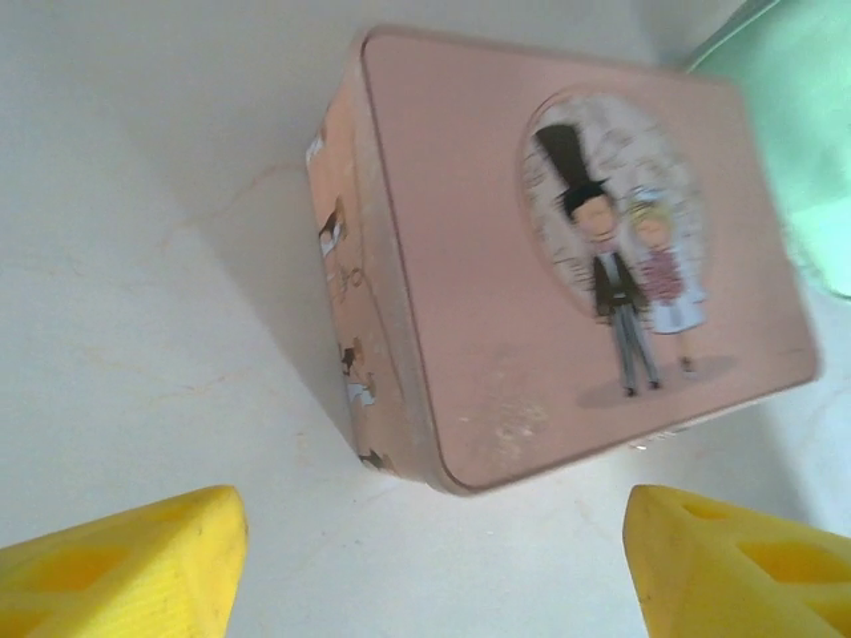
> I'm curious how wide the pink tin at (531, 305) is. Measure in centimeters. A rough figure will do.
Approximately 17 cm.
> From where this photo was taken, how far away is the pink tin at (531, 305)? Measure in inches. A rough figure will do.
Estimated at 8 in.
